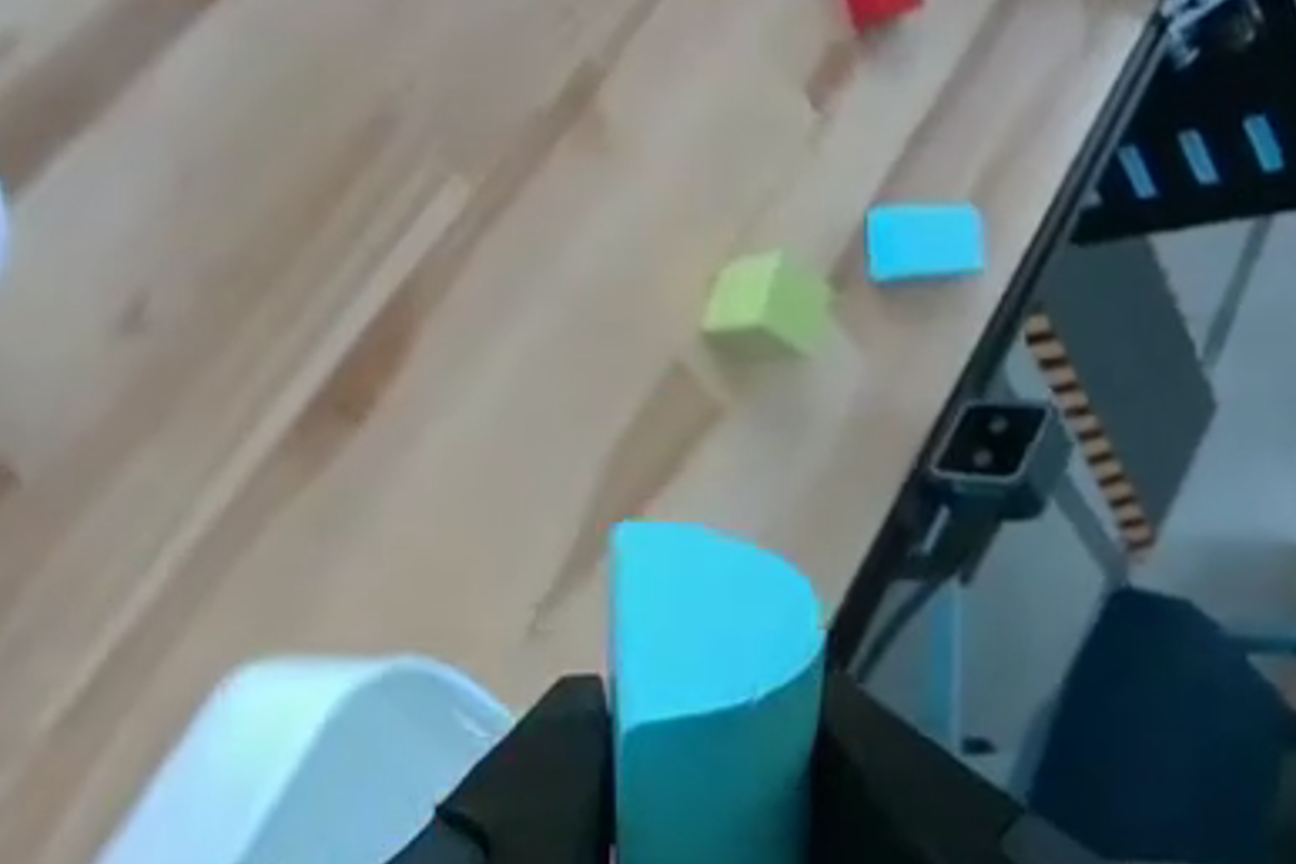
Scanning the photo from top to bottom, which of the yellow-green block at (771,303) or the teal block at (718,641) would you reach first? the yellow-green block
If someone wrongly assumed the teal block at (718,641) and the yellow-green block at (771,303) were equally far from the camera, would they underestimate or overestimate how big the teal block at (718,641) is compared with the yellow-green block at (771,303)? overestimate
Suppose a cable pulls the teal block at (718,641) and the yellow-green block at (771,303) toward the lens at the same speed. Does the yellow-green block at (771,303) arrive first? no
